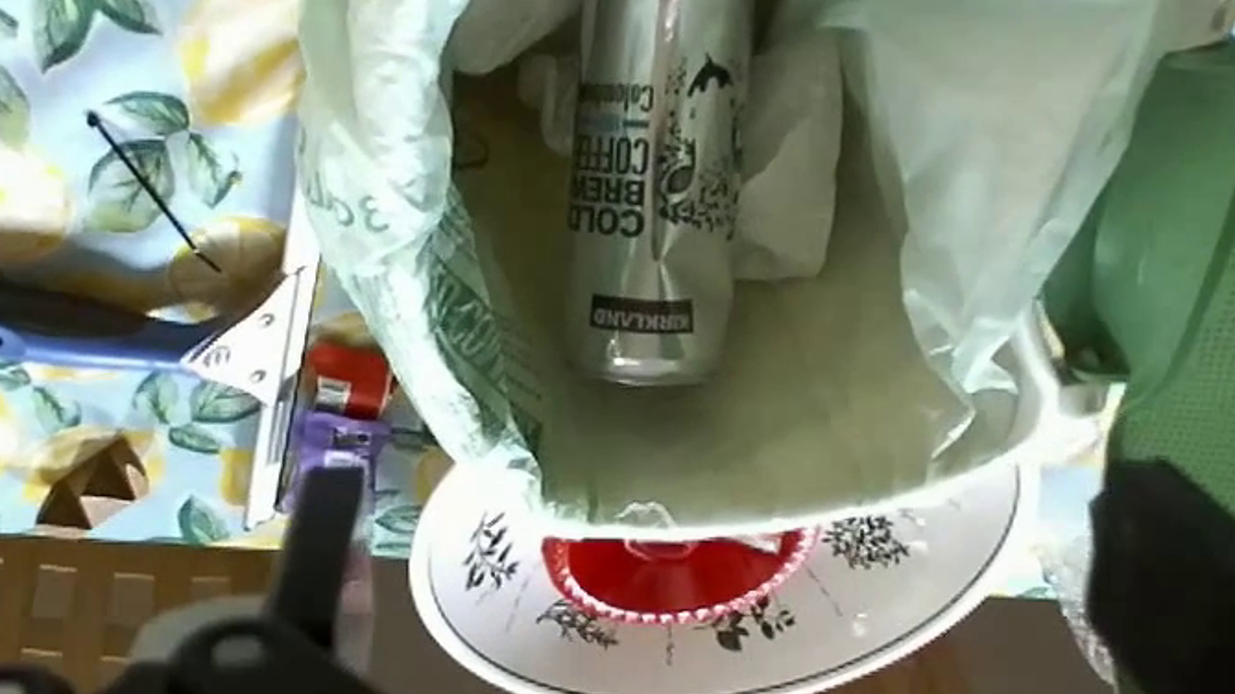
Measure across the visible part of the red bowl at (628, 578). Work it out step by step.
Actual span ≈ 12.8 cm
Edge pixels: (553, 584), (786, 576)
Apparent span = √((786 - 553)² + (584 - 576)²) = 233 px
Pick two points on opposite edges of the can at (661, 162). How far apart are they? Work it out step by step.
Actual span ≈ 5.6 cm
Edge pixels: (572, 156), (740, 169)
Apparent span = √((740 - 572)² + (169 - 156)²) = 169 px
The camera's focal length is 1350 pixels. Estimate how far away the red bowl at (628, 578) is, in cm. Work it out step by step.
Depth = focal length × actual span / apparent span = 1350 × 12.8 / 233 = 74.2 cm
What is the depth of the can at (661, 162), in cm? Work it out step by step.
Depth = focal length × actual span / apparent span = 1350 × 5.6 / 169 = 44.7 cm
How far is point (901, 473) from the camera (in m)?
0.43
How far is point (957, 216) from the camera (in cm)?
37.9
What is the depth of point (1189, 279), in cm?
35.0
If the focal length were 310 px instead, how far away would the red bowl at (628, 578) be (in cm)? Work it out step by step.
Depth = focal length × actual span / apparent span = 310 × 12.8 / 233 = 17.0 cm
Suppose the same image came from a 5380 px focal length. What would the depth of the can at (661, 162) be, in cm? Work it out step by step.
Depth = focal length × actual span / apparent span = 5380 × 5.6 / 169 = 178.3 cm
